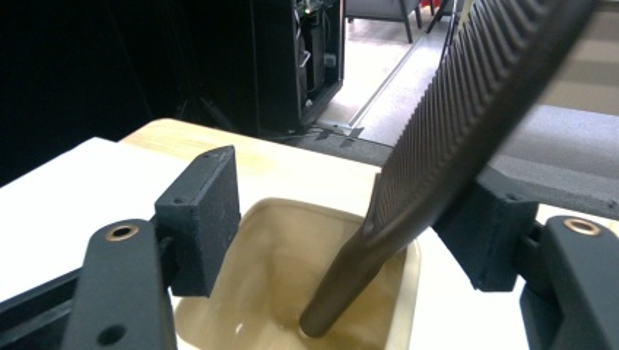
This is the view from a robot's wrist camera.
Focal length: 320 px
A straight line from the spot at pixel (116, 94) to the beige square cup seen at (397, 306) would be 123 centimeters long.
Of the spot at pixel (100, 204) and the beige square cup seen at (397, 306), the one farther from the camera is the spot at pixel (100, 204).
The range from the camera to the spot at pixel (380, 105) is 192 centimeters.
Of the spot at pixel (270, 124) and the spot at pixel (250, 212), the one nearer the lens is the spot at pixel (250, 212).
From where the picture was taken, the spot at pixel (116, 94) is about 108 centimeters away.
